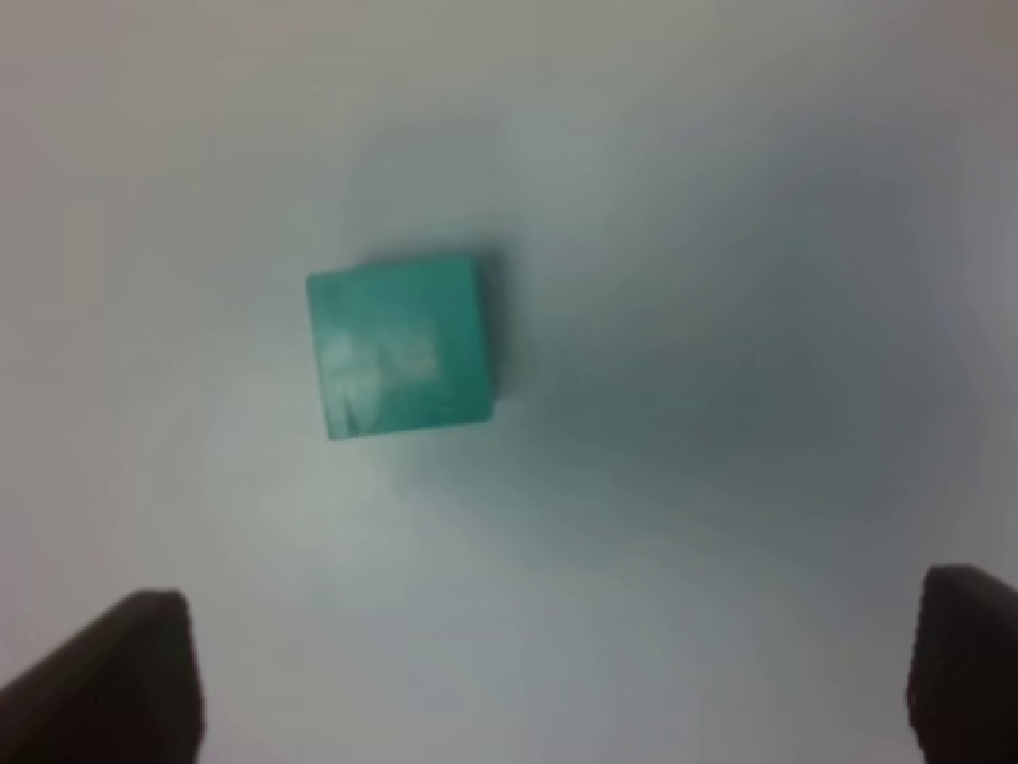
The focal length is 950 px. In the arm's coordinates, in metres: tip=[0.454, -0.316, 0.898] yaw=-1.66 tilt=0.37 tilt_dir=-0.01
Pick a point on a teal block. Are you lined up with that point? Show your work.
Teal block: pixel (403, 347)
Spot straight below the gripper: (537, 489)
Gap right in the image ≈ -0.032 m
Gap up in the image ≈ 0.038 m
Image right, in the arm's axes = (cos(yaw), sin(yaw)) = (cos(-1.66), sin(-1.66)) = (-0.089, -0.996)
Image up, in the arm's axes = (-sin(yaw), cos(yaw)) = (0.996, -0.089)
Move = gap right × image right + gap up × image up = -0.032 × (-0.089, -0.996) + 0.038 × (0.996, -0.089) = (0.041, 0.028) m
New position = tip + move = (0.454, -0.316) + (0.041, 0.028) = (0.495, -0.288) m
Length of the move = √(0.041² + 0.028²) = 0.050 m
Lined up (within 0.02 m)? 0.050 ≥ 0.02, so no
